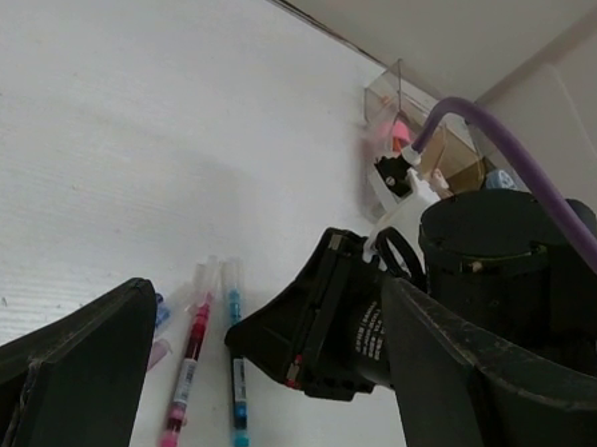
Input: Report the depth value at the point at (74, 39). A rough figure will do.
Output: 16 in
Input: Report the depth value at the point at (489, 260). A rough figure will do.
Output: 8 in
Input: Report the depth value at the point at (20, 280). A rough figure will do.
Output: 12 in
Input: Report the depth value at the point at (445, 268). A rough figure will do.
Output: 8 in
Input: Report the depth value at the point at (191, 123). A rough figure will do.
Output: 18 in
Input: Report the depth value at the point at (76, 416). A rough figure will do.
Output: 4 in
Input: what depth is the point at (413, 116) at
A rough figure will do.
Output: 29 in
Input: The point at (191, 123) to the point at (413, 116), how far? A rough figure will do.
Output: 15 in
